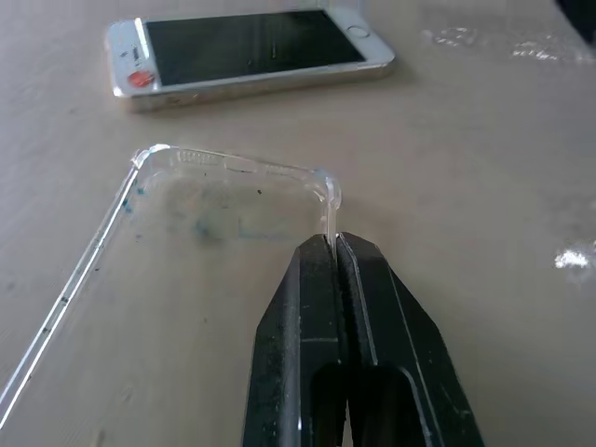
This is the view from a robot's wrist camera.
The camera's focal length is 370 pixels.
[request] Please tell me the depth of the spot at pixel (350, 68) as seen from the camera.
[reply] around 0.158 m
[request] From this vantage point, how far off is the spot at pixel (438, 284)?
[reply] around 0.100 m
[request] Is the camera closer to the spot at pixel (227, 195) than to the spot at pixel (1, 66)? Write 1 for yes and 0 for no.
[reply] 1
[request] How far does the camera sit from the spot at pixel (290, 291)?
[reply] around 0.073 m
[request] Say the depth of the spot at pixel (8, 354).
[reply] around 0.082 m
[request] Judge whether the spot at pixel (390, 239) lies more than 0.071 m away from the camera. Write 1 for yes and 0 for no.
[reply] 1
[request] If I drew a straight line from the spot at pixel (1, 66) to the spot at pixel (290, 291), how long would it be?
[reply] around 0.159 m
